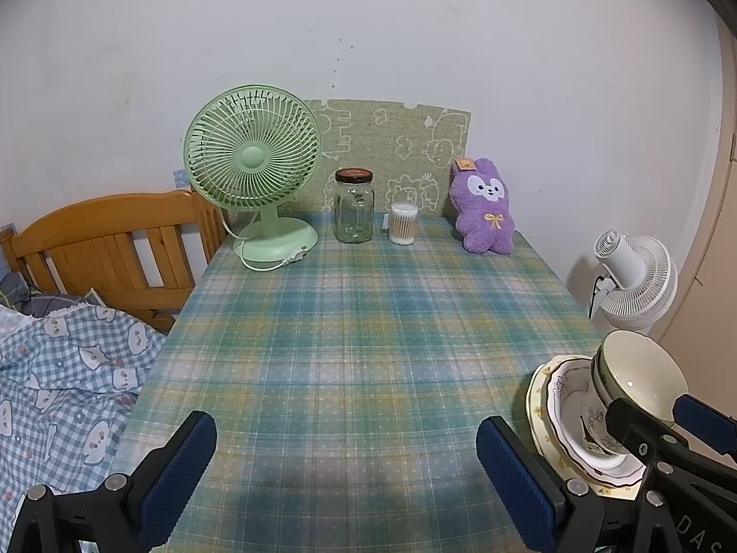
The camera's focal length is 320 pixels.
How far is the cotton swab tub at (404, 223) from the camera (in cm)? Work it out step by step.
Physical size ≈ 8.8 cm
Opposite edges: (400, 245), (404, 202)
Size in pixels = √((404 - 400)² + (245 - 202)²) = 43 px
Distance = focal length × physical size / size in pixels = 320 × 8.8 / 43 = 65.5 cm
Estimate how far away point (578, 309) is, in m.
0.49
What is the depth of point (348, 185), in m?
0.56
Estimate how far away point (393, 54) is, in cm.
49.1
